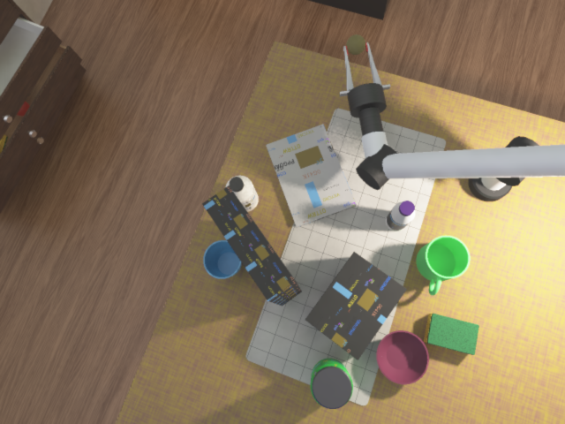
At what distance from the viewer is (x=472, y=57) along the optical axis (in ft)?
6.253

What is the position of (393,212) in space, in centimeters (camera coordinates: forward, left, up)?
(92.1, -23.3, -0.1)

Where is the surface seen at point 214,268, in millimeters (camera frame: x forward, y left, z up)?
(988, 154, -126)

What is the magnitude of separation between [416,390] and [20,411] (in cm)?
156.3

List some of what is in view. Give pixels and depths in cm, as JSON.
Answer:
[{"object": "box", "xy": [252, 247], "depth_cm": 71.5}, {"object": "sponge", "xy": [451, 333], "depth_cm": 91.5}, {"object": "jar", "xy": [331, 383], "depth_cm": 80.5}, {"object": "ball", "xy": [356, 44], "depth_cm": 97.1}]

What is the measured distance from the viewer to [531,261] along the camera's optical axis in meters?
0.970

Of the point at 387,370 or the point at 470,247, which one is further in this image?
the point at 470,247

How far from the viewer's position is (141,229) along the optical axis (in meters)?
1.838

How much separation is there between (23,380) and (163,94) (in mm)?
1314

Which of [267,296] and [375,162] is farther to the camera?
[375,162]

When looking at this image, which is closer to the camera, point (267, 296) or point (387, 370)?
point (267, 296)

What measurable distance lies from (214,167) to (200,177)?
73mm

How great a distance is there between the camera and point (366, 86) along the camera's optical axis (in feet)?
3.049

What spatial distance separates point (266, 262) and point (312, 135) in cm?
45.8

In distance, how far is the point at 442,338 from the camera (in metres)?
0.914

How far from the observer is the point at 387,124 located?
3.506 ft

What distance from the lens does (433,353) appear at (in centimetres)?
94.1

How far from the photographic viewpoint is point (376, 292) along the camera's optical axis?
2.935ft
